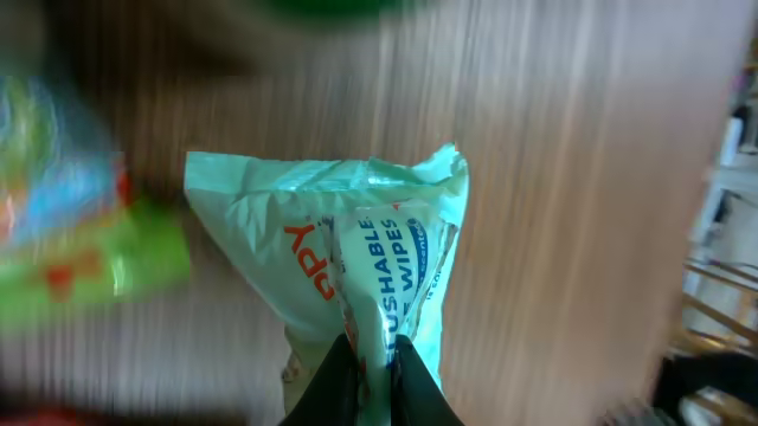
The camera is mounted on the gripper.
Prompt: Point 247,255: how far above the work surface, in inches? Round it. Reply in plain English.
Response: Point 247,255 is 3 inches above the work surface.

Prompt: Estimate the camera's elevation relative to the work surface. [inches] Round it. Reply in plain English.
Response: The camera is 7 inches above the work surface.

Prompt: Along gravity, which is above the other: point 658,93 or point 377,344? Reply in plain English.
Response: The one that's higher is point 377,344.

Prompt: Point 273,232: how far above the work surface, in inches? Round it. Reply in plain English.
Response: Point 273,232 is 3 inches above the work surface.

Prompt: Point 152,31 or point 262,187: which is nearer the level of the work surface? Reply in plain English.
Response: Of point 152,31 and point 262,187, point 152,31 is lower.

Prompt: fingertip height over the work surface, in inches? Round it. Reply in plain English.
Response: The fingertips are 4 inches off the work surface.

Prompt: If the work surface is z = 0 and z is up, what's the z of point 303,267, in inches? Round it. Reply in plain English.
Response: Relative to the work surface, the height of point 303,267 is 4 inches.

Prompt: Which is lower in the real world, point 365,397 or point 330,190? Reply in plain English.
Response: Of point 365,397 and point 330,190, point 330,190 is lower.

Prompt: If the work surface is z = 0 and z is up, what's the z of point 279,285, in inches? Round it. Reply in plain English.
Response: Point 279,285 is 4 inches above the work surface.

